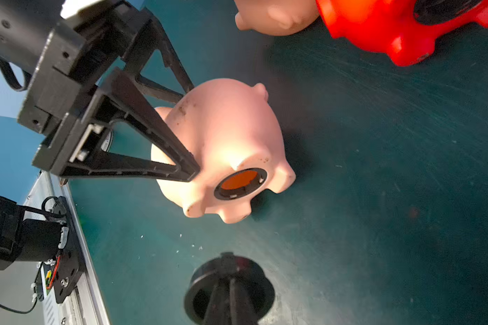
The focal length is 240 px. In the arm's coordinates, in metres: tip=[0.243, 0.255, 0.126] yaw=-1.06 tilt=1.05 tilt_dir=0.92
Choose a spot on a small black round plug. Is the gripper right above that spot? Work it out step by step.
Small black round plug: at (196, 300)
Spot straight below the gripper: (310, 292)
Error right in the picture ~ -0.010 m
Error up in the picture ~ -0.002 m
Picture right, in the arm's axes = (cos(yaw), sin(yaw)) = (cos(-1.06), sin(-1.06)) = (0.489, -0.872)
Picture up, in the arm's axes = (-sin(yaw), cos(yaw)) = (0.872, 0.489)
Move = error right * picture right + error up * picture up = -0.010 * (0.489, -0.872) + (-0.002) * (0.872, 0.489) = (-0.007, 0.008) m
Goal = tip + move = (0.243, 0.255) + (-0.007, 0.008) = (0.236, 0.263) m
Distance to move = sqrt((-0.007)**2 + 0.008**2) = 0.011 m
Lined up (within 0.02 m)? 0.011 < 0.02, so yes
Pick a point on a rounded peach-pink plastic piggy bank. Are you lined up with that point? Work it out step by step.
Rounded peach-pink plastic piggy bank: at (226, 134)
Spot straight below the gripper: (310, 292)
Error right in the picture ~ -0.019 m
Error up in the picture ~ 0.093 m
Picture right, in the arm's axes = (cos(yaw), sin(yaw)) = (cos(-1.06), sin(-1.06)) = (0.489, -0.872)
Picture up, in the arm's axes = (-sin(yaw), cos(yaw)) = (0.872, 0.489)
Move = error right * picture right + error up * picture up = -0.019 * (0.489, -0.872) + 0.093 * (0.872, 0.489) = (0.072, 0.062) m
Goal = tip + move = (0.243, 0.255) + (0.072, 0.062) = (0.315, 0.317) m
Distance to move = sqrt(0.072**2 + 0.062**2) = 0.095 m
Lined up (within 0.02 m)? 0.095 >= 0.02, so no
